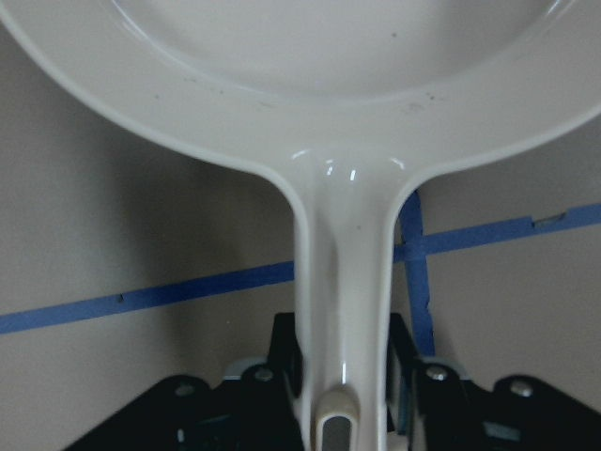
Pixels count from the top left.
So which is further, point (90, 143) or point (180, 132)?
Answer: point (90, 143)
Which is the far one, point (279, 113) or point (11, 294)?
Answer: point (11, 294)
In this picture, how far from the camera is point (442, 297)? Give it in millimeters. Leave out the unit.
Answer: 212
Compute the depth of point (575, 181) in camera coordinates. Give it in millimeters. Leave out the unit.
Answer: 194
What's the distance between point (279, 113) and point (575, 181)? Give it in millimeters. Leave out the unit.
Answer: 134
How far does point (402, 280) lie from the point of view of this shot? Give it in millimeters. Leave out the unit.
Answer: 209
